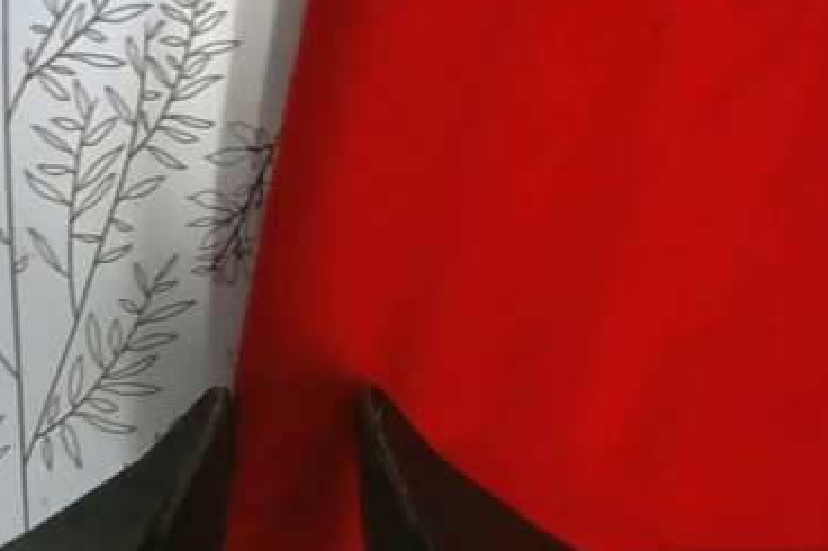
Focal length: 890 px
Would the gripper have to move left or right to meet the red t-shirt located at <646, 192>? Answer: Right
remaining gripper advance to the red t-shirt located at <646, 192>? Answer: About 2.8cm
